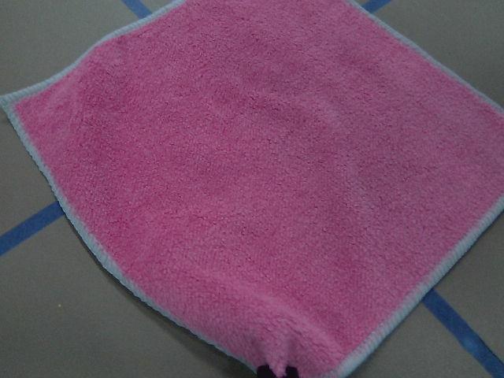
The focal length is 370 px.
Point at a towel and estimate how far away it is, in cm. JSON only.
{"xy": [276, 169], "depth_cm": 20.7}
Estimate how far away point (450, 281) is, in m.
0.19
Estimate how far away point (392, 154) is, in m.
0.21
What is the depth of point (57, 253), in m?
0.19
